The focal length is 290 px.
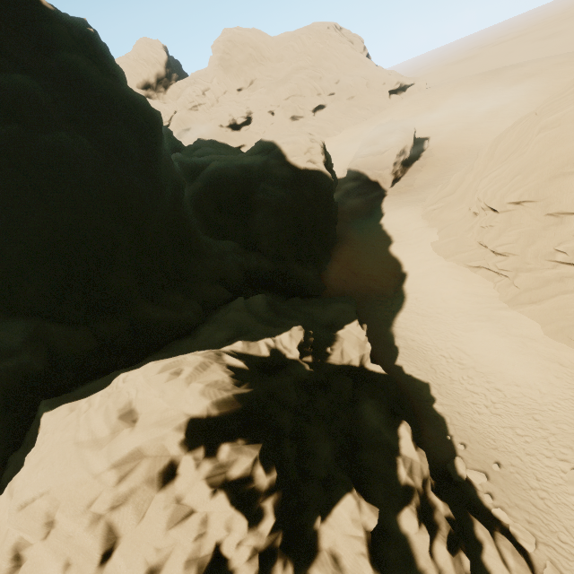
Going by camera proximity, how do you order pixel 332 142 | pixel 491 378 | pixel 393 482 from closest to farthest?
pixel 393 482
pixel 491 378
pixel 332 142

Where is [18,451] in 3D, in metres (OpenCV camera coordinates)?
(-9.64, 5.91, 10.30)

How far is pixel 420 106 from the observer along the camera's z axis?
156 ft

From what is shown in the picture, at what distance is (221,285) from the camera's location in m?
21.6

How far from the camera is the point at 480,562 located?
376 inches

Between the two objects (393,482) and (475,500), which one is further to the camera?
(475,500)

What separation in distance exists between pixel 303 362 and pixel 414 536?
7.15 metres

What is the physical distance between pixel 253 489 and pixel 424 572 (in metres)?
5.83

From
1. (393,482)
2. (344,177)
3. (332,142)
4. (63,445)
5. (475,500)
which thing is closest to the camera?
(63,445)

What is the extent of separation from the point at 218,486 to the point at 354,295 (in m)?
20.2

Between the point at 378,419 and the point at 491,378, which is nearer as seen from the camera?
the point at 378,419

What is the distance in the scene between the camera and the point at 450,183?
83.0ft

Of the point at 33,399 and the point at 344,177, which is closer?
the point at 33,399

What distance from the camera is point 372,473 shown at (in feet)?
35.3

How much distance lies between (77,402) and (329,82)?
6657 centimetres

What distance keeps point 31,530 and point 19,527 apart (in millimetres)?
237

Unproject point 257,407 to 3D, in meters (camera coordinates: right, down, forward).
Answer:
(-0.96, 3.96, 9.41)

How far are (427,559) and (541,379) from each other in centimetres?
1185

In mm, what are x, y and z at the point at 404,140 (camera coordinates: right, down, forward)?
(15038, -18697, 36594)

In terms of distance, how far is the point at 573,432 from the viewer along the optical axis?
520 inches

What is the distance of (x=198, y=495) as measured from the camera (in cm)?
662

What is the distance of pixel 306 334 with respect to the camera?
15.8 meters

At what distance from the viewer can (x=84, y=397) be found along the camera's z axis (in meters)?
10.1
